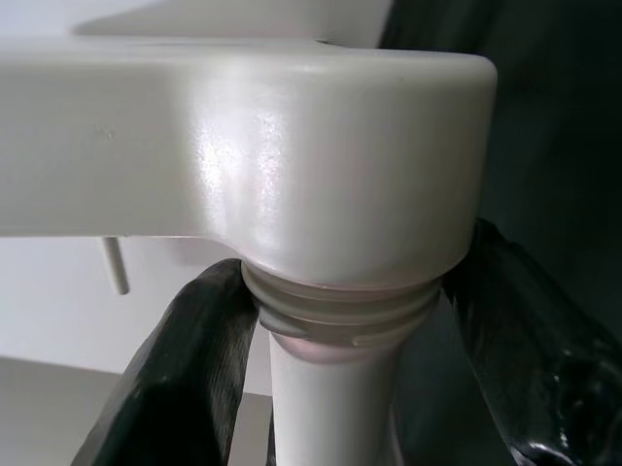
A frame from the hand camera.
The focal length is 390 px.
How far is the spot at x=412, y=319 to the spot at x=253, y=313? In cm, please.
The 3D distance between the spot at x=412, y=319 and the spot at x=253, y=313 comes to 3.2cm.

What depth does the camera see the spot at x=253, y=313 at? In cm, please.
The z-distance from the camera to the spot at x=253, y=313 is 8.2cm.

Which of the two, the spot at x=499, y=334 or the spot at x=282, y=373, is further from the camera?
Of the spot at x=499, y=334 and the spot at x=282, y=373, the more remote from the camera is the spot at x=282, y=373.

